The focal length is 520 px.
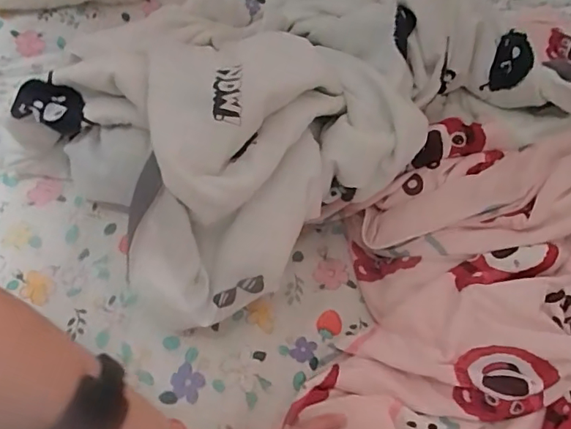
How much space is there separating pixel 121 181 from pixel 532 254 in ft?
1.425

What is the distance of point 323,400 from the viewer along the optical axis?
47.0cm

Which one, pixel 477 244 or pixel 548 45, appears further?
pixel 548 45

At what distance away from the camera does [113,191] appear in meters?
0.557

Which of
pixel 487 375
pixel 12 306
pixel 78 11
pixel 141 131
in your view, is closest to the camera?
pixel 12 306

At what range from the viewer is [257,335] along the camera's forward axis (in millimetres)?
535

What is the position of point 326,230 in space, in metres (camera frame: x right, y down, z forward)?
(0.051, 0.018, 0.635)

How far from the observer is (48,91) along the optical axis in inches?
20.27

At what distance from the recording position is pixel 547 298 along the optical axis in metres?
0.510

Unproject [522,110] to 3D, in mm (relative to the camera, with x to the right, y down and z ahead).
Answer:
(317, -140, 679)

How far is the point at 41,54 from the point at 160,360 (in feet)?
1.768

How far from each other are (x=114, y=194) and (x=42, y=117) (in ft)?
0.344

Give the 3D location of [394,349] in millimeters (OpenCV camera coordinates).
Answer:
(102, 126, 493)

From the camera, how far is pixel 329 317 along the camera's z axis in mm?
551

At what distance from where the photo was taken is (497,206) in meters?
0.556

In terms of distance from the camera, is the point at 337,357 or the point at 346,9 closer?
the point at 337,357

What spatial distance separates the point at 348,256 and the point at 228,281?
170mm

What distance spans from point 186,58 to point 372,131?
0.211 metres

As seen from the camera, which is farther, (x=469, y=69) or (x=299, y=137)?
(x=469, y=69)

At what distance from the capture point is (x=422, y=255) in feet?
1.815

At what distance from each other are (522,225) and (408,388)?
0.713 ft

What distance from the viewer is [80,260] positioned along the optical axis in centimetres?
57.4

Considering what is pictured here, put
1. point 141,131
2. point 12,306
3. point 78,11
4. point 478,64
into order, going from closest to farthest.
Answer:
point 12,306 → point 141,131 → point 478,64 → point 78,11
